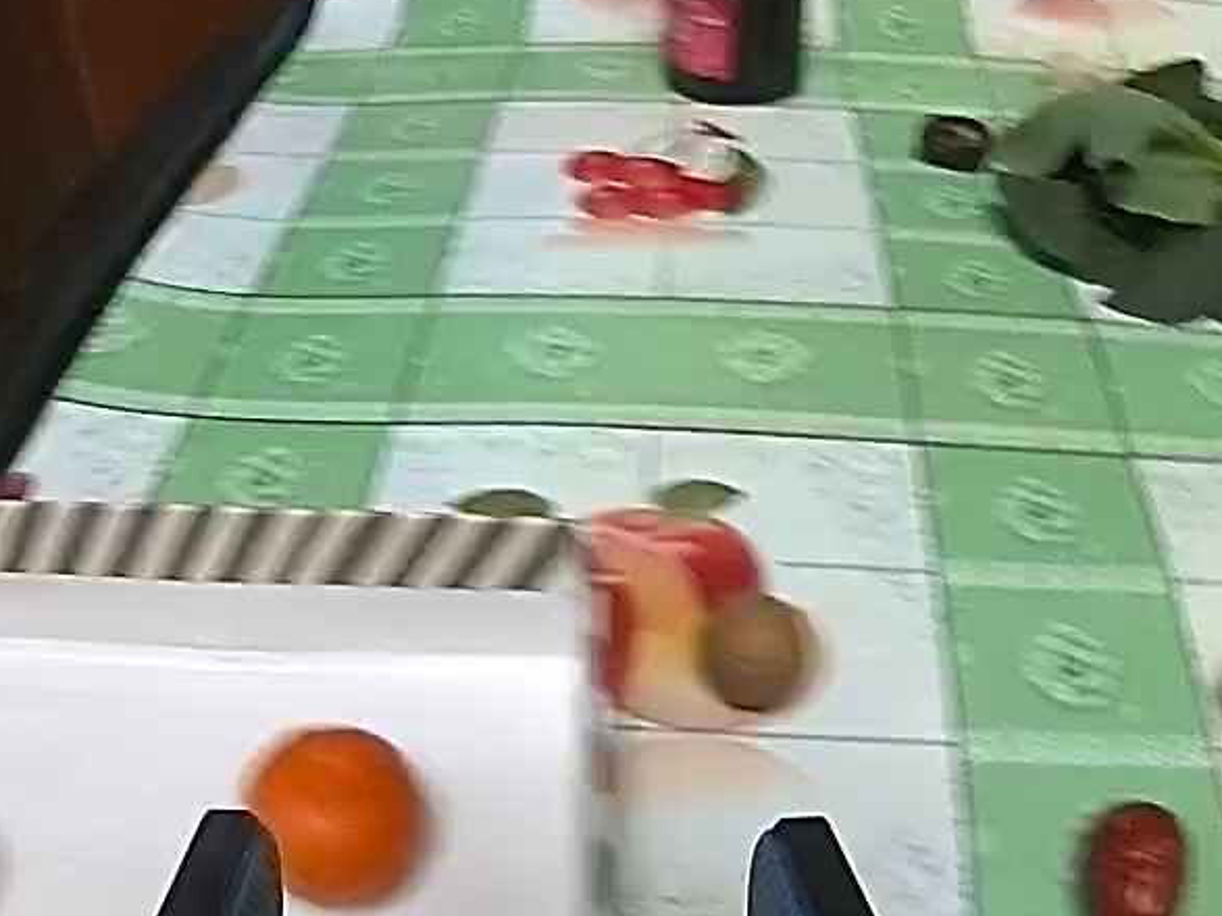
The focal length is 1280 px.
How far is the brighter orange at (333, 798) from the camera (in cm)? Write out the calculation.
Physical span ≈ 3.2 cm
Edge pixels: (302, 732), (380, 897)
Span in the image = √((380 − 302)² + (897 − 732)²) = 183 px
Distance from the camera = focal length × physical span / span in the image = 1280 × 3.2 / 183 = 22.4 cm
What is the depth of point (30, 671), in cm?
26.4
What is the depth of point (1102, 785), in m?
0.23
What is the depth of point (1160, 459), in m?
0.30
